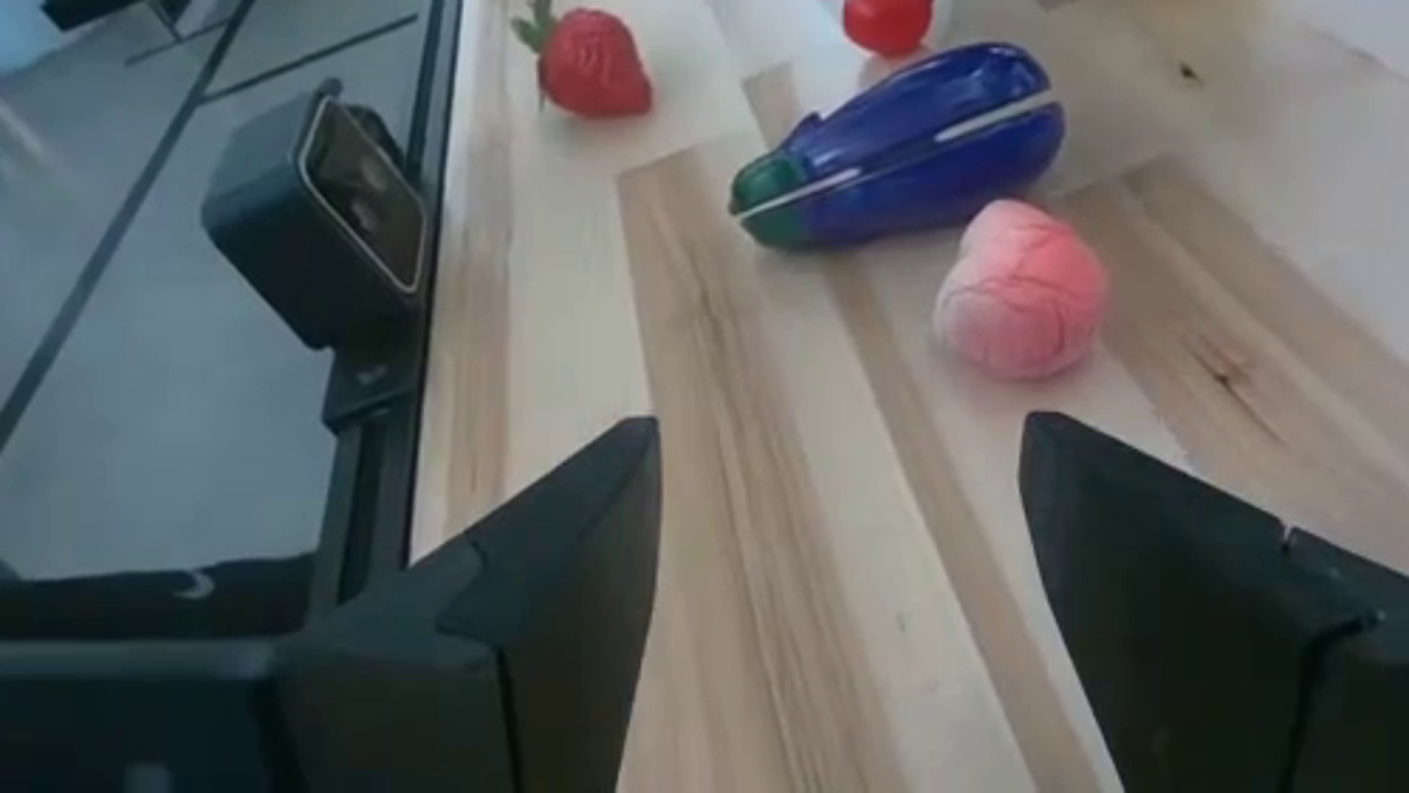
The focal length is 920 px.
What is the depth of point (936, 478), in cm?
16.0
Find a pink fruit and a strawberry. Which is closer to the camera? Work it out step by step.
Pink fruit: at (1023, 292), depth ≈ 15.6 cm
Strawberry: at (591, 60), depth ≈ 27.3 cm
Depths: 15.6 < 27.3
Answer: pink fruit
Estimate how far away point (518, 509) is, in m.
0.079
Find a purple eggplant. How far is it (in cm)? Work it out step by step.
Position in the image: (902, 145)
Opposite edges: (754, 238), (1049, 83)
Span in the image = √((1049 - 754)² + (238 - 83)²) = 333 px
Physical span ≈ 7.1 cm
Distance = focal length × physical span / span in the image = 920 × 7.1 / 333 = 19.6 cm
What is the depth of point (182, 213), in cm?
226.2
